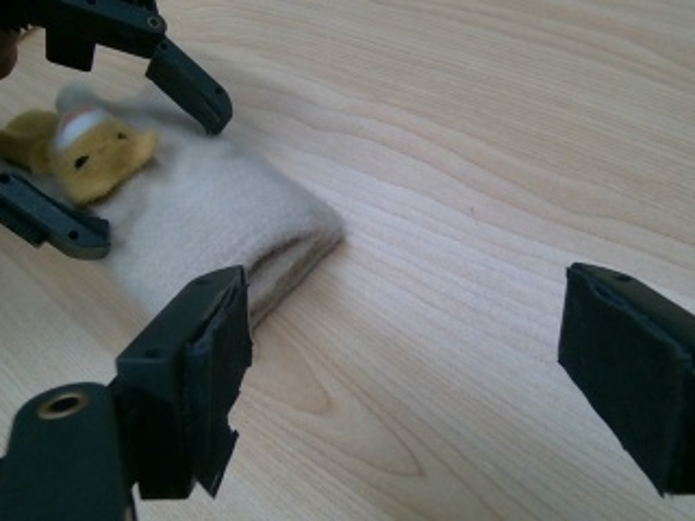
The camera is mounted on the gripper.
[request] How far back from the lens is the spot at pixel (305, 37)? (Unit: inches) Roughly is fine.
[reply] 11
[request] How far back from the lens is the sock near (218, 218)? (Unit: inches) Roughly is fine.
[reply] 7
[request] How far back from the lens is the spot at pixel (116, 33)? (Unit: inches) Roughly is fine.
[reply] 7
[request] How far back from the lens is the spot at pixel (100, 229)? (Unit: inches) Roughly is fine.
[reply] 7
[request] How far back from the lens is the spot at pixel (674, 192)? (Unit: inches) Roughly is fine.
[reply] 8
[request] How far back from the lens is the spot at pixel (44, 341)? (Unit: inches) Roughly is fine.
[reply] 8
